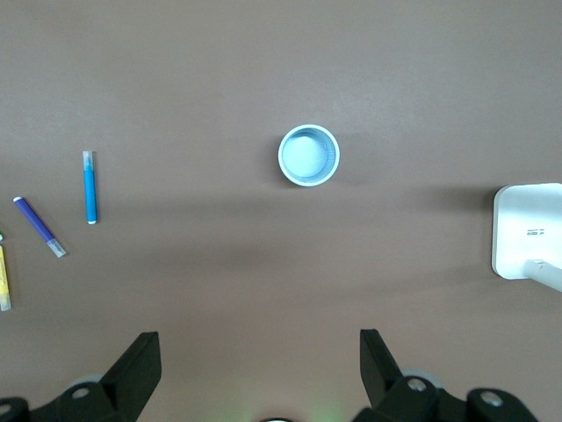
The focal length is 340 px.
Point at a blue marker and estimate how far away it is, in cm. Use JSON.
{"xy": [89, 156], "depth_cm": 60.4}
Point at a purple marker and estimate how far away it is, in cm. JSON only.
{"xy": [20, 202], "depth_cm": 61.7}
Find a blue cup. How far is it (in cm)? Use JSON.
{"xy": [309, 149], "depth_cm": 57.6}
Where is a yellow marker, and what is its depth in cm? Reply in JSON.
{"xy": [4, 294], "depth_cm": 65.5}
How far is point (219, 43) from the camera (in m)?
0.565
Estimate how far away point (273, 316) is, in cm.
64.9
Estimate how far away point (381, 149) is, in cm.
58.5
